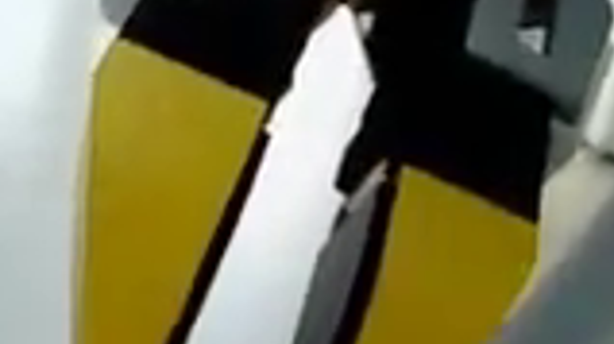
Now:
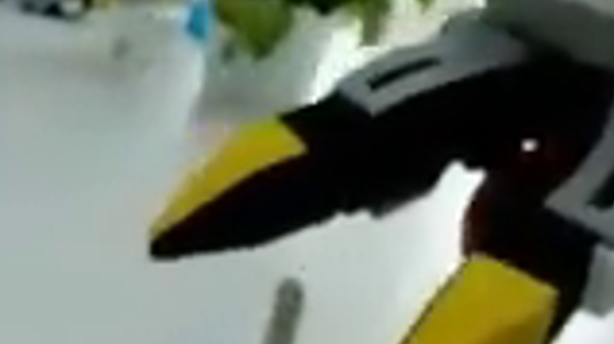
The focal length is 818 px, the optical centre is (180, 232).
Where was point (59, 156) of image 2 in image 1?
out of view
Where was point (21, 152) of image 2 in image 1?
out of view
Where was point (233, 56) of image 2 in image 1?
out of view
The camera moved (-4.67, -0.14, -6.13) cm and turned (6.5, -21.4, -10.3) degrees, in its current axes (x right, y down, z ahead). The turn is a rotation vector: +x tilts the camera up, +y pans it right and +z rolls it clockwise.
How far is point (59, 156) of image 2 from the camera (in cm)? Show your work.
Match in image 1: out of view, so can't triangulate
Depth ≈ 62.8 cm
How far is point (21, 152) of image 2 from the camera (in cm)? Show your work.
Match in image 1: out of view, so can't triangulate
Depth ≈ 62.6 cm
